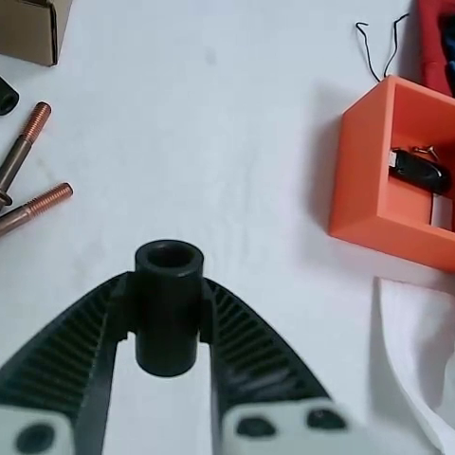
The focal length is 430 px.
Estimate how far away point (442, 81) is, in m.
0.324
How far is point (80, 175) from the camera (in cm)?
26.3
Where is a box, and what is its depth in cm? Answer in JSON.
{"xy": [382, 213], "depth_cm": 24.8}
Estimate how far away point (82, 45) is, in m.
0.287
